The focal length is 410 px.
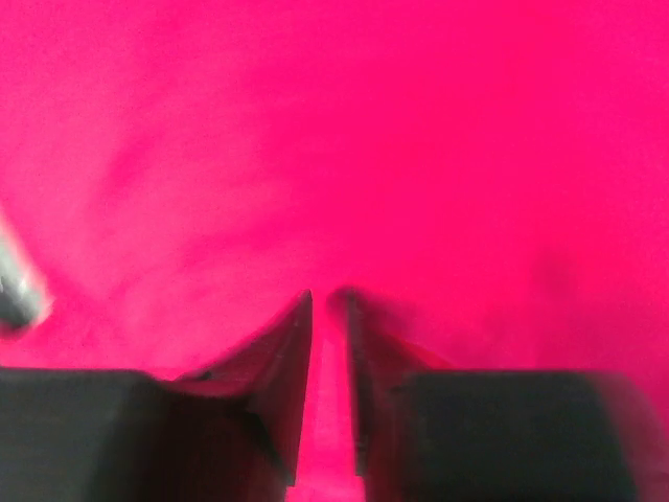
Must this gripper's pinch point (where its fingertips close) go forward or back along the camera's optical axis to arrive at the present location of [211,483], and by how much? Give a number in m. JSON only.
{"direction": "back", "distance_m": 0.108}

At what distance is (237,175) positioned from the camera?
0.648 ft

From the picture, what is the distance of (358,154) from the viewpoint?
175 millimetres

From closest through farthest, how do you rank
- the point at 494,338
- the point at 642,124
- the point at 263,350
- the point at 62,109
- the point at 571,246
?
the point at 263,350
the point at 642,124
the point at 571,246
the point at 494,338
the point at 62,109

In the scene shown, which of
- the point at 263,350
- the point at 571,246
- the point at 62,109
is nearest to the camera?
the point at 263,350

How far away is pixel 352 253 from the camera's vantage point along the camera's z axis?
194mm

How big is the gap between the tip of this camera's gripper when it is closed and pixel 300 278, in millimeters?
62

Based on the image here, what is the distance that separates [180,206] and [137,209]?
0.030m

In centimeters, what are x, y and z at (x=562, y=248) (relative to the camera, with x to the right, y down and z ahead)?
(8.7, 0.0, 16.2)

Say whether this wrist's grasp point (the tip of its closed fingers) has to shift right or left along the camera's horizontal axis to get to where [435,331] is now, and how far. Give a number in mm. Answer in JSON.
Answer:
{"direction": "right", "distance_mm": 49}

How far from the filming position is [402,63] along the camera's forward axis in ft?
0.515

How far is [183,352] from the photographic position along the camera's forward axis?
0.842ft

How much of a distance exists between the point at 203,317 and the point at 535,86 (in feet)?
0.667

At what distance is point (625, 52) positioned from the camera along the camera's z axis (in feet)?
0.432

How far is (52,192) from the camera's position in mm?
242

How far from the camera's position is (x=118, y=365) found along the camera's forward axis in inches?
11.08

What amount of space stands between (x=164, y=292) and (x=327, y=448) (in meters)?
0.130

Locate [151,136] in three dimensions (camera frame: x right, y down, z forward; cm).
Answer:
(-9.6, -5.6, 20.5)

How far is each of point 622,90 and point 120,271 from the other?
0.859 feet

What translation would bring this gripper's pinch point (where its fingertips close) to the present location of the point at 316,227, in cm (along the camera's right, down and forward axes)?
(-0.7, -2.9, 4.6)

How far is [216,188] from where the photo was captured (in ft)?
0.669

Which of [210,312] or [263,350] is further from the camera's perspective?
[210,312]

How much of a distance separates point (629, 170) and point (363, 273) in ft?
0.370

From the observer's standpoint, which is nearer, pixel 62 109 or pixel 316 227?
pixel 316 227

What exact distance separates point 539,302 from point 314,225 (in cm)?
10.5

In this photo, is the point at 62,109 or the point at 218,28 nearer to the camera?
the point at 218,28

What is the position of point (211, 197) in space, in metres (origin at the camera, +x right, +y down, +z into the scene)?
(-0.066, -0.026, 0.207)
